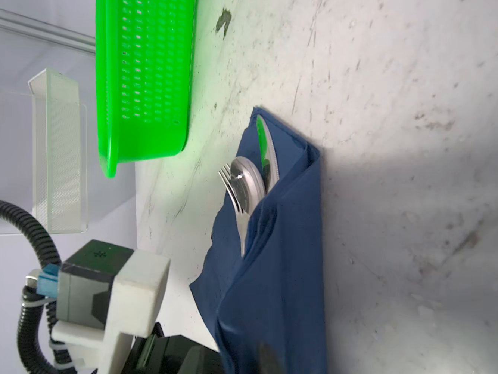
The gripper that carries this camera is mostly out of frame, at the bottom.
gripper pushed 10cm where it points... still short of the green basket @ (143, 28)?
Yes

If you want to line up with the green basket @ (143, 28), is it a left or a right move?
Left

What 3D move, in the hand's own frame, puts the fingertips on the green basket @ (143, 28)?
Left 8.5cm, up 13.1cm, forward 25.8cm

